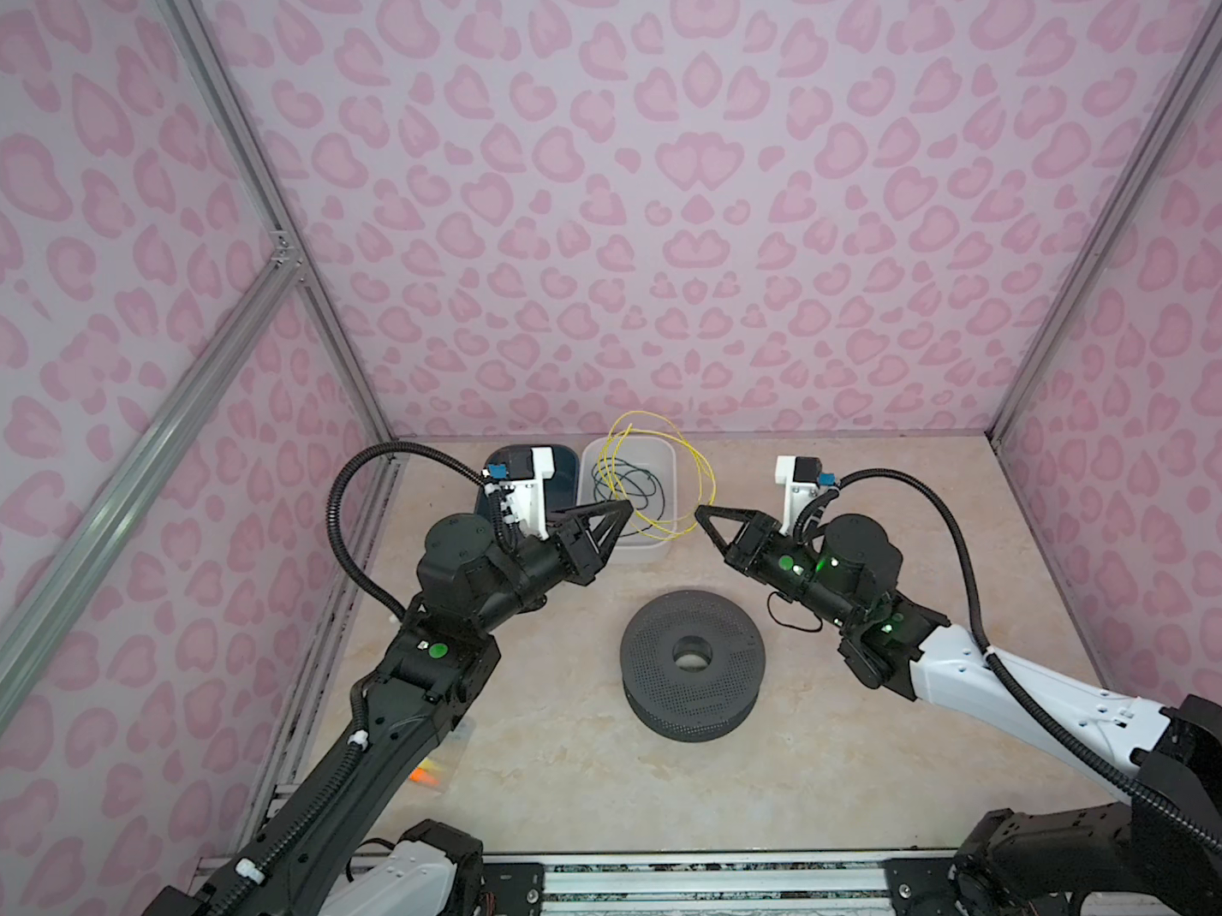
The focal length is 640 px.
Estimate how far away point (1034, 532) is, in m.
1.15
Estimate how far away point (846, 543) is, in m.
0.58
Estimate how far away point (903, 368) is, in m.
1.16
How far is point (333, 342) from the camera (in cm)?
105.6
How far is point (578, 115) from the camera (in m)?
0.85
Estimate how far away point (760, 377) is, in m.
1.17
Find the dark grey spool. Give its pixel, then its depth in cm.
(712, 702), 83.3 cm
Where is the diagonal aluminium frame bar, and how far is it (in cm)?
(248, 306), 84.7 cm
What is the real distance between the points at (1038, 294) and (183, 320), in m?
1.22
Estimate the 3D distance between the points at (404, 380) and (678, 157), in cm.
61.8
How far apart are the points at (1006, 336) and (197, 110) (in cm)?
121.4
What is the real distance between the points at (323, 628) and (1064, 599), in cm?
120.9
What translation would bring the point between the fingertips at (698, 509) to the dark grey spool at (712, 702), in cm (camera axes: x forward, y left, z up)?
9.4, -2.5, -25.3
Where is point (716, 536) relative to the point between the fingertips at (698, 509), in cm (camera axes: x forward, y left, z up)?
-2.7, -1.8, -2.9
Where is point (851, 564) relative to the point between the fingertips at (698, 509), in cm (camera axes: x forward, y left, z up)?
-16.6, -12.7, -4.4
